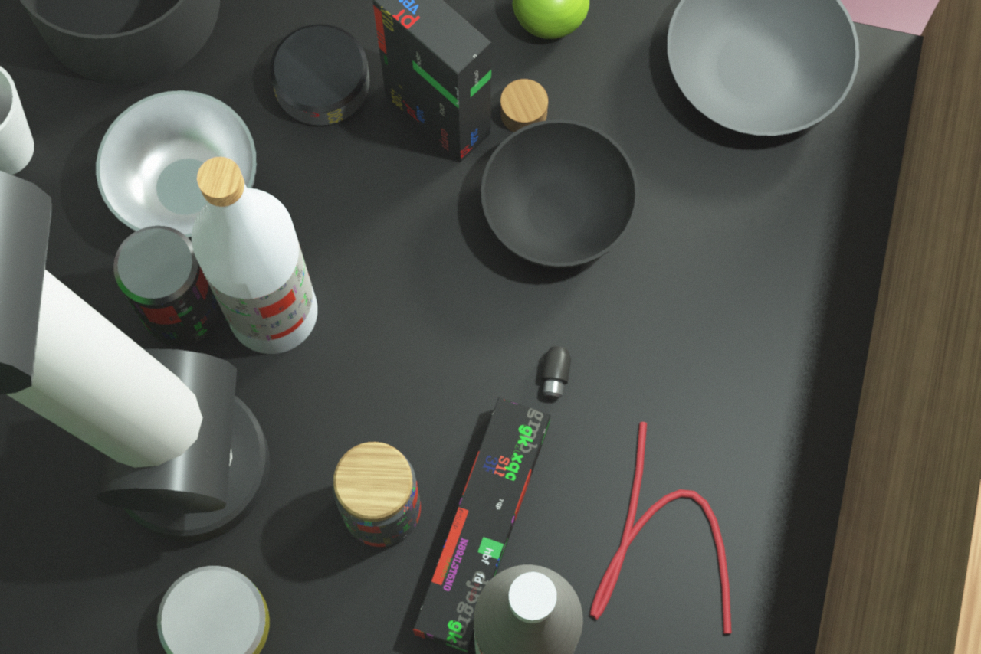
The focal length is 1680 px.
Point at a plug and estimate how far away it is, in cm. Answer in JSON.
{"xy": [556, 371], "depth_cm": 139.3}
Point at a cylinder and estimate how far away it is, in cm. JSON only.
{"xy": [523, 104], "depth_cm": 145.9}
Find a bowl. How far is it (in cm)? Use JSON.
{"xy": [763, 60], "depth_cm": 149.7}
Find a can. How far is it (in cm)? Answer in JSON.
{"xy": [166, 286], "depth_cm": 130.9}
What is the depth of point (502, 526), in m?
1.339
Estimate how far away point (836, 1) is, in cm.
147.1
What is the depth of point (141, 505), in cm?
128.1
